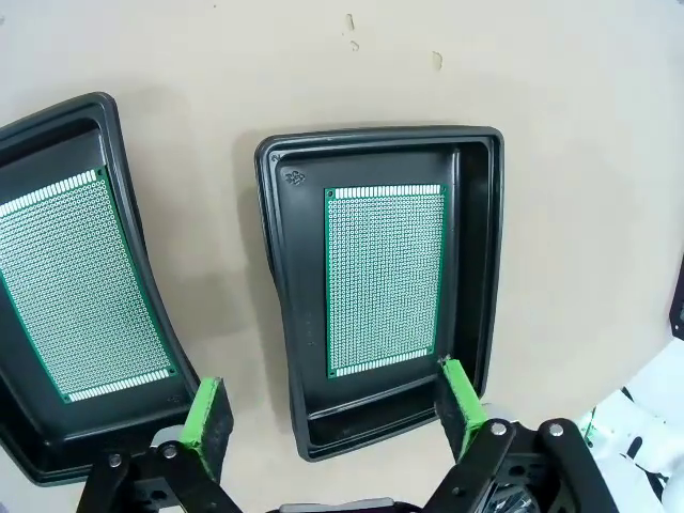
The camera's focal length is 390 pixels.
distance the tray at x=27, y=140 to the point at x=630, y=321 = 60.5cm
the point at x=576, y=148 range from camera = 27.2cm
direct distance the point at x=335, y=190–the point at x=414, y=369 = 14.2cm
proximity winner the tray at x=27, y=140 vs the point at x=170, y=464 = the point at x=170, y=464
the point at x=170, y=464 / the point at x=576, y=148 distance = 34.0cm
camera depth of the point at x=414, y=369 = 26.7cm
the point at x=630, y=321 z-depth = 40.5cm
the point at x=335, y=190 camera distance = 20.6cm
